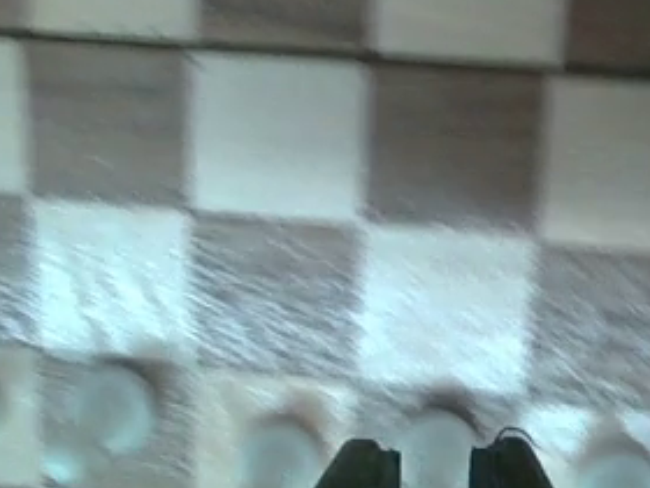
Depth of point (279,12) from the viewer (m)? roughly 0.152 m
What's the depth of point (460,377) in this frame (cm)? roughly 16.4 cm
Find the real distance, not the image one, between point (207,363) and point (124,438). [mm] roughly 20 mm
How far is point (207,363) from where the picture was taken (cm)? roughly 17.4 cm
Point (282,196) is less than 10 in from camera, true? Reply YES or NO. YES
